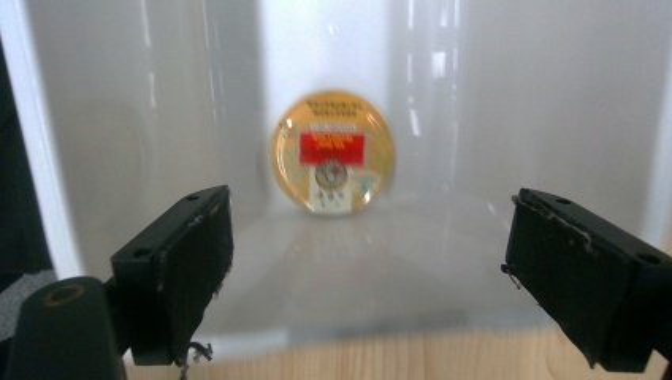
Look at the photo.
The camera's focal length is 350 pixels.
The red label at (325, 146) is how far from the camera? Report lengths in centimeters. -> Around 22 centimeters.
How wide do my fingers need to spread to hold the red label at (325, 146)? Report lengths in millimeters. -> roughly 16 millimeters
